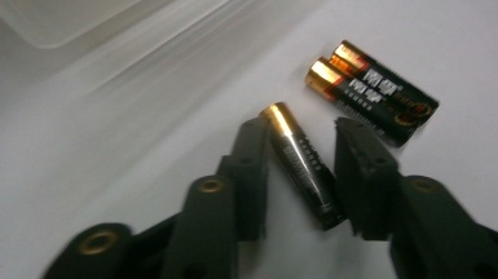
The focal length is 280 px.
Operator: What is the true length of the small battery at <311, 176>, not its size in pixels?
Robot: 47mm
